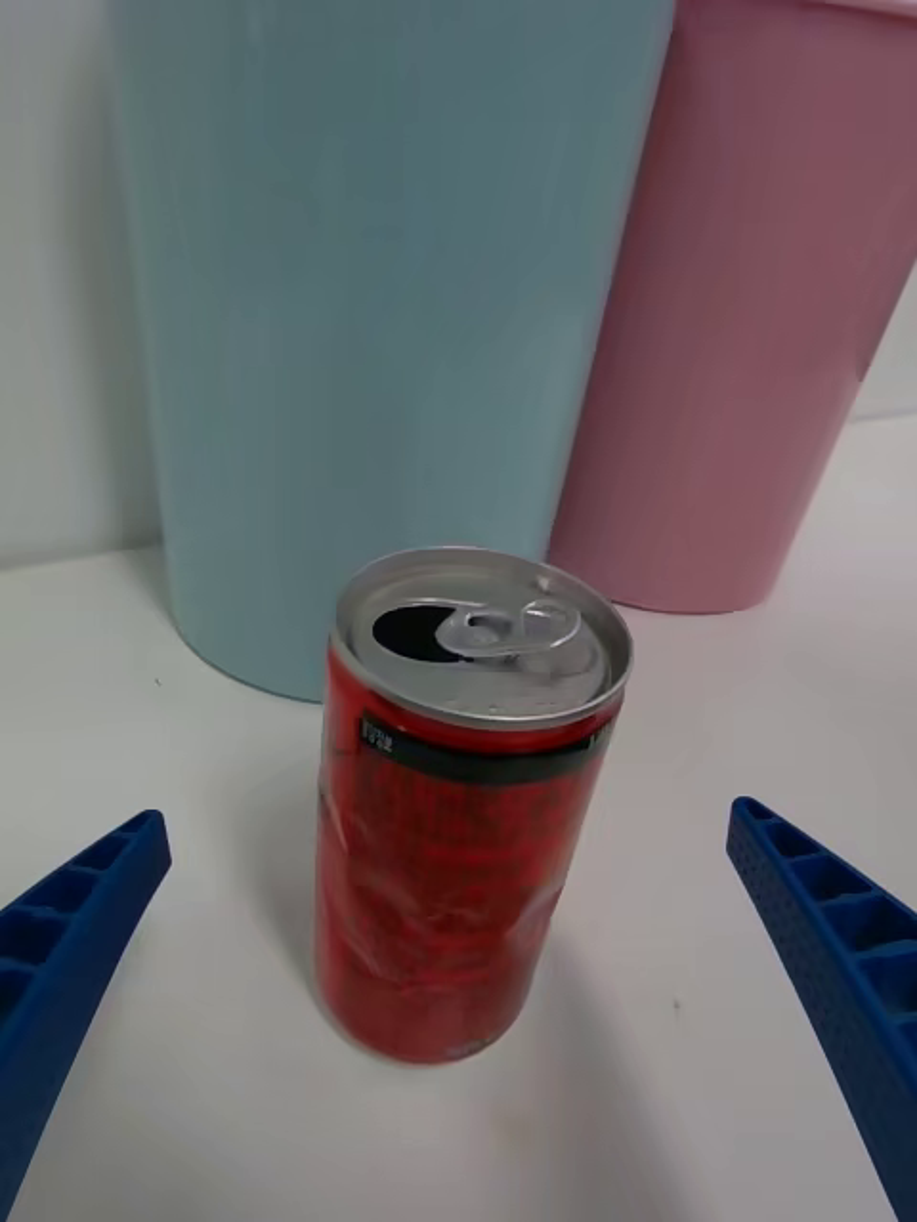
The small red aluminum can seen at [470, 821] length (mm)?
Approximately 109 millimeters

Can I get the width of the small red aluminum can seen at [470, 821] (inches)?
Approximately 1.9 inches

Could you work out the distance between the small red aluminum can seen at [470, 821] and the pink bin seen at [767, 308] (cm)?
Approximately 23.9 centimeters

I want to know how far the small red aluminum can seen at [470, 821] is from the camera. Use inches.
Approximately 4.7 inches

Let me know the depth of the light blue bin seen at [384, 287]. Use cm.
Approximately 19.0 centimeters

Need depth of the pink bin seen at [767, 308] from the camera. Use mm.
Approximately 273 millimeters

